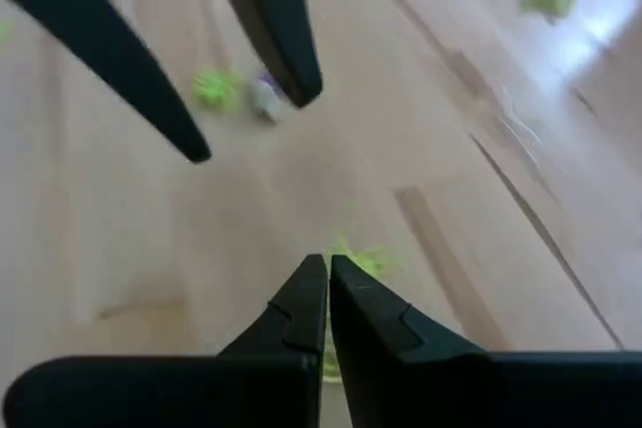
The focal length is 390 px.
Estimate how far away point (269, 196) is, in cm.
15.9
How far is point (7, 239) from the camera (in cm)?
15.7
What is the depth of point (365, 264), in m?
0.143
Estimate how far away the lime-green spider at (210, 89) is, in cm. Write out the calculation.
Physical span ≈ 2.1 cm
Endpoints: (194, 89), (237, 89)
Span in the image = 237 − 194 = 43 px
Distance = focal length × physical span ÷ span in the image = 390 × 2.1 ÷ 43 = 19.0 cm
